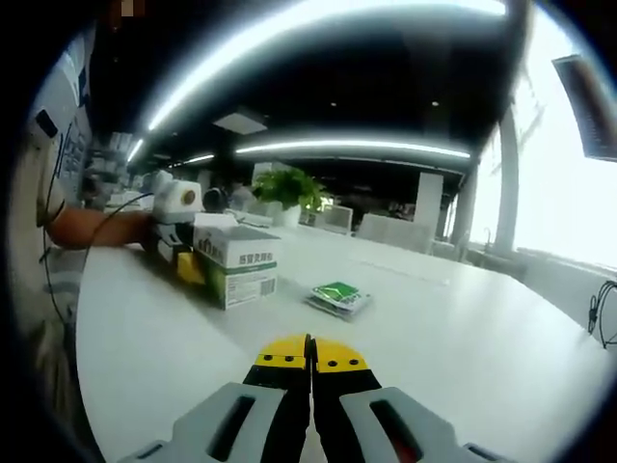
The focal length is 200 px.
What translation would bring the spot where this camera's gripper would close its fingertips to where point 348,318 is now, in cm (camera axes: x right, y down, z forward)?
(2.3, 3.8, 9.4)

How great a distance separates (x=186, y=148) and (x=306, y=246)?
18.516 feet

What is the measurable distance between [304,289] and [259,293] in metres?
0.083

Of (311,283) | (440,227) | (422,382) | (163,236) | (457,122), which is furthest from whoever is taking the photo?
(440,227)

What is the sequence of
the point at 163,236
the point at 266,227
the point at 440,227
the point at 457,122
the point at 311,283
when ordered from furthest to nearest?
the point at 440,227 → the point at 457,122 → the point at 266,227 → the point at 311,283 → the point at 163,236

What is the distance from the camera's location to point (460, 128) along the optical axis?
8.156 ft

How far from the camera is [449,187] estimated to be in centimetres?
421.5

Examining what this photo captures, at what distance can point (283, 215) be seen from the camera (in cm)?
100.2

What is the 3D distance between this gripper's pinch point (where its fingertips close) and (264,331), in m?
0.079

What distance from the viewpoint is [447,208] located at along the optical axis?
14.027 feet

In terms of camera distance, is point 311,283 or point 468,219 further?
point 468,219

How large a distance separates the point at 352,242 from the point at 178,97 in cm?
393.8

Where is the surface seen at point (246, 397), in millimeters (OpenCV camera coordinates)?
(-24, 54, 50)

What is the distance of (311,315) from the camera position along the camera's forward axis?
0.709 feet

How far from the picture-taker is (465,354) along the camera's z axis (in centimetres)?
14.8

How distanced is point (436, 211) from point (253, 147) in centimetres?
463.2

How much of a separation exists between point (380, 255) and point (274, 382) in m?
0.712

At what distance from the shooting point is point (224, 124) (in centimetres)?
343.7

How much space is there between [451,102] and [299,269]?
3201mm

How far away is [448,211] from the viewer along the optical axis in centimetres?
427.1

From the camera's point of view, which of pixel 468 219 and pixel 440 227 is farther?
pixel 440 227

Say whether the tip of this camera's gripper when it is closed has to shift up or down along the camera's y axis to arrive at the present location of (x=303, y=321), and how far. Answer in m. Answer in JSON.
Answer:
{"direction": "down", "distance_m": 0.032}

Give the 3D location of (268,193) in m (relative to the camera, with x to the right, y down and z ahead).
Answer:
(-0.239, -0.211, 0.937)

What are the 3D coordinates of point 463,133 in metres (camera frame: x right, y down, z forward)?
(2.538, -1.832, 2.574)

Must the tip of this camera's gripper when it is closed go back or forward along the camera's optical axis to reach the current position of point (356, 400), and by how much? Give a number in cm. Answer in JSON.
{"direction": "back", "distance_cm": 7.5}

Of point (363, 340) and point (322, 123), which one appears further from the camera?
point (322, 123)

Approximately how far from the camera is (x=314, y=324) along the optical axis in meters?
0.198
